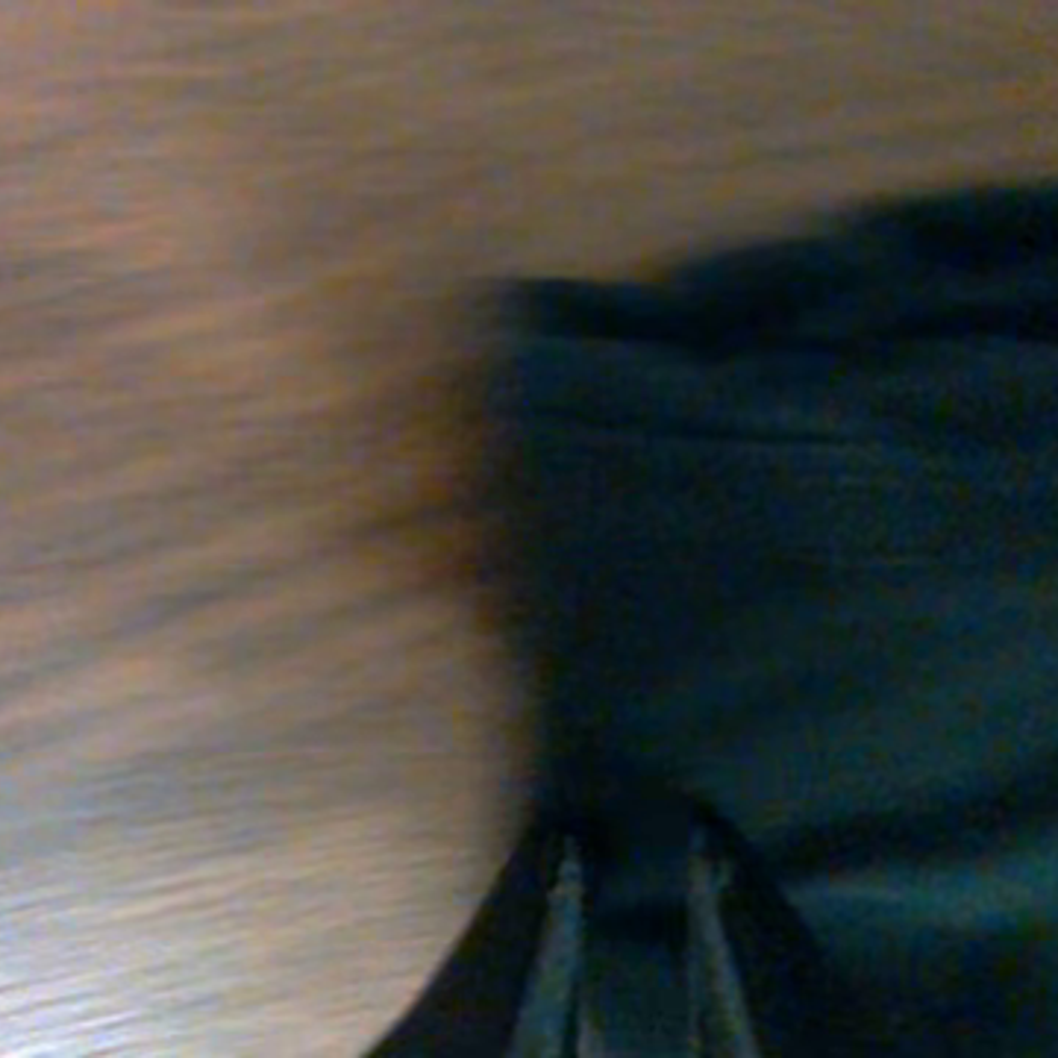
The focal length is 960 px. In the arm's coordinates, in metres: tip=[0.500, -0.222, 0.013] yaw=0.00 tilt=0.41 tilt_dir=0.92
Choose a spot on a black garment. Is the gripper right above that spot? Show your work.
Black garment: at (1047, 486)
Going straight down, the gripper lands at: (587, 781)
Gap right in the image: about 0.063 m
Gap up in the image: about 0.035 m
Image right, in the arm's axes = (cos(yaw), sin(yaw)) = (cos(0.00), sin(0.00)) = (1.000, 0.000)
Image up, in the arm's axes = (-sin(yaw), cos(yaw)) = (0.000, 1.000)
Move = gap right * image right + gap up * image up = 0.063 * (1.000, 0.000) + 0.035 * (0.000, 1.000) = (0.063, 0.035) m
Goal = tip + move = (0.500, -0.222) + (0.063, 0.035) = (0.563, -0.187) m
Distance to move = sqrt(0.063^2 + 0.035^2) = 0.072 m
Lined up (within 0.02 m)? 0.072 >= 0.02, so no
